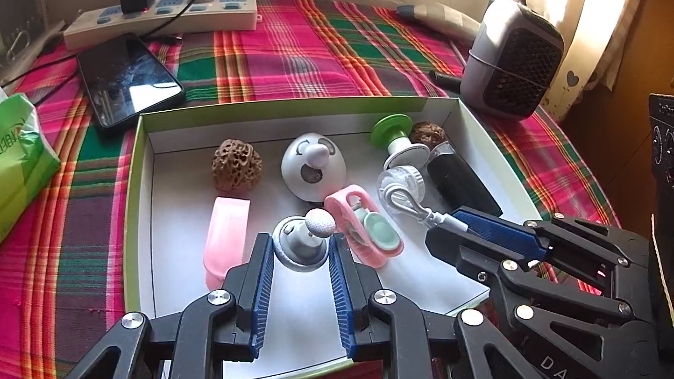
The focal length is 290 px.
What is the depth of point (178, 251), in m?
0.138
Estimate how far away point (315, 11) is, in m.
0.381
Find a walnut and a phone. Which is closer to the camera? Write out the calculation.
Walnut: pixel (236, 164), depth ≈ 14.9 cm
Phone: pixel (125, 79), depth ≈ 20.9 cm
Compare the depths: 14.9 < 20.9
Closer: walnut
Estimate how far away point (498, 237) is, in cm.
12.0
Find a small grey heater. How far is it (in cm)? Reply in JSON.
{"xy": [514, 60], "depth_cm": 21.3}
